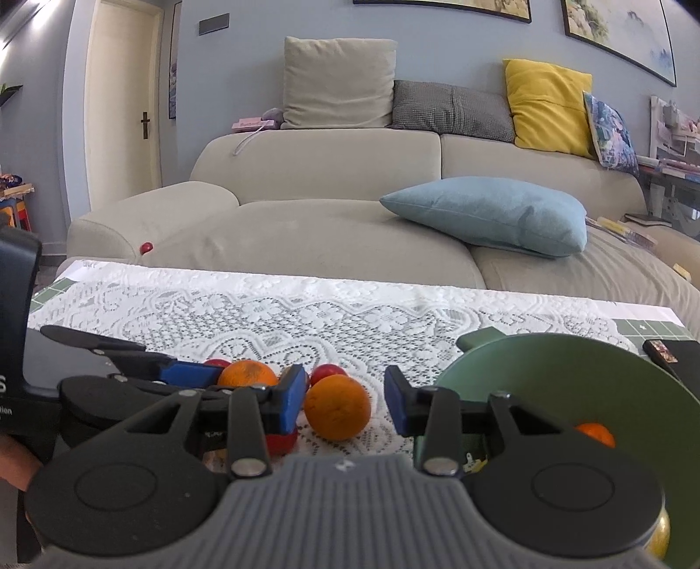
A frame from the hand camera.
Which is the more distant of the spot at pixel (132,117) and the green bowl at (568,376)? The spot at pixel (132,117).
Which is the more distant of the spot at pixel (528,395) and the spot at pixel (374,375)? The spot at pixel (374,375).
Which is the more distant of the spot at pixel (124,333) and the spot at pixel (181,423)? The spot at pixel (124,333).
